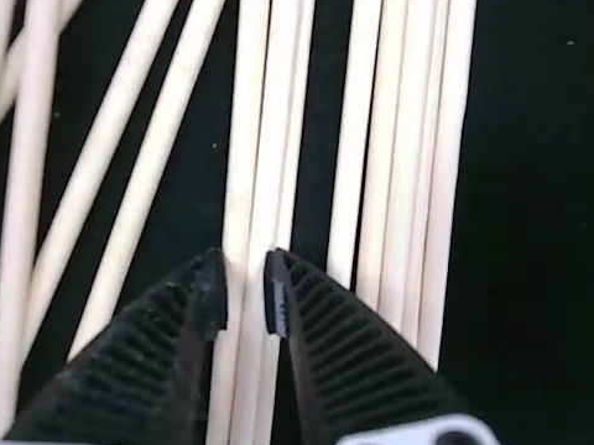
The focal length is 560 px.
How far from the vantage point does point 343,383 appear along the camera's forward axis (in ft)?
0.308

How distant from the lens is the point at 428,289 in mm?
136

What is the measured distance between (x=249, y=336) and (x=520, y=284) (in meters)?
0.067

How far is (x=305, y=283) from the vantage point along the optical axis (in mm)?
114

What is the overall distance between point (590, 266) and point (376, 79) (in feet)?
0.236

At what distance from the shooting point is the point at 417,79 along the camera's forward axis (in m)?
0.122

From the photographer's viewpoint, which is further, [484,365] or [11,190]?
[484,365]

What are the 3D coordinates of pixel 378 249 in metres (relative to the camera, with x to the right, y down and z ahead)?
(0.019, 0.006, 0.131)

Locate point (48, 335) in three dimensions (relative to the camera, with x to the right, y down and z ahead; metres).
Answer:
(-0.055, 0.025, 0.125)

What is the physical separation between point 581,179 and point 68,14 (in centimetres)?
11.9

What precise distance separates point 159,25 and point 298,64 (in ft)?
0.098

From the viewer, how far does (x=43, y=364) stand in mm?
126

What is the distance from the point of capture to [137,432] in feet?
0.275

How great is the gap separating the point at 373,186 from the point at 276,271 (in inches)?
1.17

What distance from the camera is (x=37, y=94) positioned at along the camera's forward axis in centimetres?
10.8

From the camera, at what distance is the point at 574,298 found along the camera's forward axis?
14.3cm

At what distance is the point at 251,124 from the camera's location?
0.120 meters

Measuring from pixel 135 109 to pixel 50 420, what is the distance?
0.202 ft

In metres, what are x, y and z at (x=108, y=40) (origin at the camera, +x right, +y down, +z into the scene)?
(-0.038, -0.037, 0.112)
